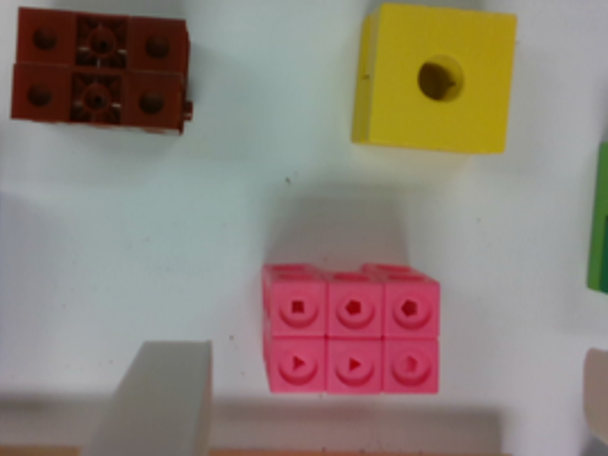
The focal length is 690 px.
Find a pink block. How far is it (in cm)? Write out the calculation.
Position in the image: (409, 359)
Endpoints: (384, 366), (438, 366)
Apparent span = 438 − 384 = 54 px
Actual span ≈ 1.9 cm
Distance from the camera = focal length × actual span ÷ apparent span = 690 × 1.9 ÷ 54 = 24.3 cm
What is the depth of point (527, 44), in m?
0.283
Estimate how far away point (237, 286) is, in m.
0.280
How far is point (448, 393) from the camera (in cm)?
28.5
